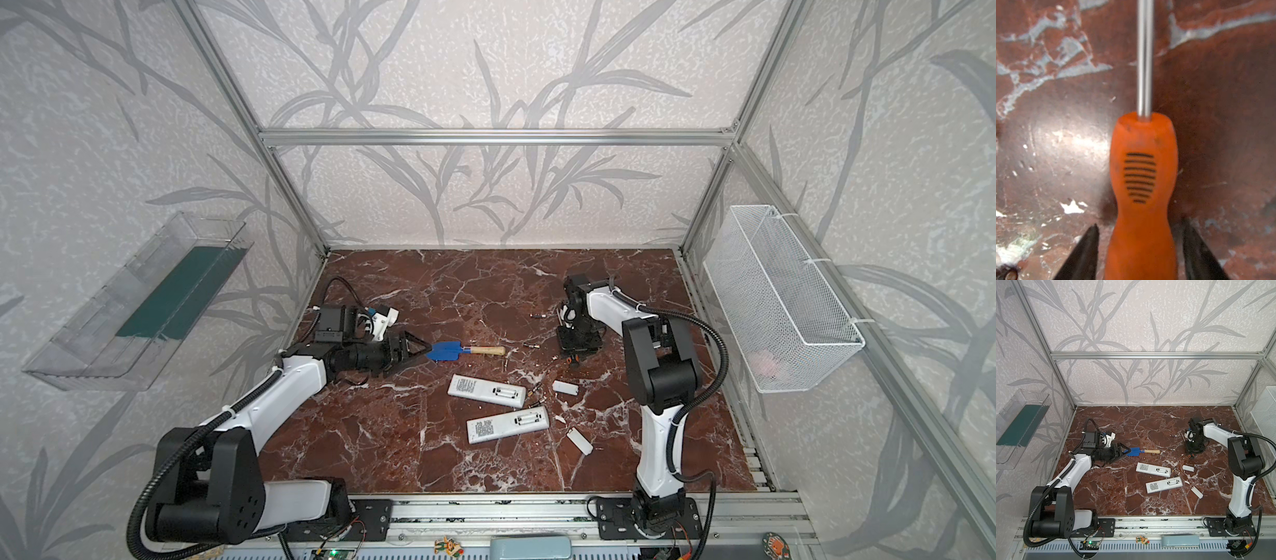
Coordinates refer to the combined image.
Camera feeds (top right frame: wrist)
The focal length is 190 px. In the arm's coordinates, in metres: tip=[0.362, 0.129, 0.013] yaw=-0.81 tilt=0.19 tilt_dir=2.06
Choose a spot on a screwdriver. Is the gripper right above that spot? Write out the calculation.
Screwdriver: pixel (1143, 166)
Spot straight below the gripper: (1136, 236)
Error right in the picture ~ 0.005 m
Error up in the picture ~ 0.047 m
Picture right, in the arm's axes = (cos(yaw), sin(yaw)) = (cos(-0.81), sin(-0.81)) = (0.689, -0.724)
Picture up, in the arm's axes = (-sin(yaw), cos(yaw)) = (0.724, 0.689)
Move = error right * picture right + error up * picture up = 0.005 * (0.689, -0.724) + 0.047 * (0.724, 0.689) = (0.037, 0.029) m
Goal = tip + move = (0.362, 0.129) + (0.037, 0.029) = (0.399, 0.158) m
Distance to move = sqrt(0.037**2 + 0.029**2) = 0.047 m
Lined up (within 0.02 m)? 0.047 >= 0.02, so no
